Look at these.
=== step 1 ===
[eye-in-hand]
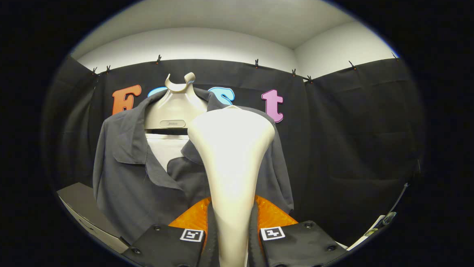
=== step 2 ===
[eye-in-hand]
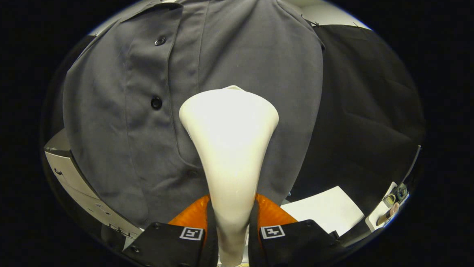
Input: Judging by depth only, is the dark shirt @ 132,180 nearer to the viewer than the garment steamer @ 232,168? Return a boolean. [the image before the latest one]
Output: False
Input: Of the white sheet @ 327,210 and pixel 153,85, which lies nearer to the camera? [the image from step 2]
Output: Of pixel 153,85 and the white sheet @ 327,210, the one nearer the lens is pixel 153,85.
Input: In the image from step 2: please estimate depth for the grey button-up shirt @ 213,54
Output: In camera coordinates, the grey button-up shirt @ 213,54 has a depth of 13.0 centimetres.
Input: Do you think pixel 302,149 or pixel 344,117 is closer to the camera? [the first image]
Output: From the camera's viewpoint, the closer of pixel 302,149 and pixel 344,117 is pixel 344,117.
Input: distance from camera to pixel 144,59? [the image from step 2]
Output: Pixel 144,59 sits 11.2 centimetres from the camera.
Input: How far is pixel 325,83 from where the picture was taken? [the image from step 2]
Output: The distance from the camera to pixel 325,83 is 81.4 centimetres.
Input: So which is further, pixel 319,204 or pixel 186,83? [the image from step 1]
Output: When pixel 319,204 and pixel 186,83 are compared by camera distance, the farther is pixel 319,204.
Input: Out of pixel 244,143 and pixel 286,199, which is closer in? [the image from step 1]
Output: Depth-wise, of pixel 244,143 and pixel 286,199, the nearer is pixel 244,143.
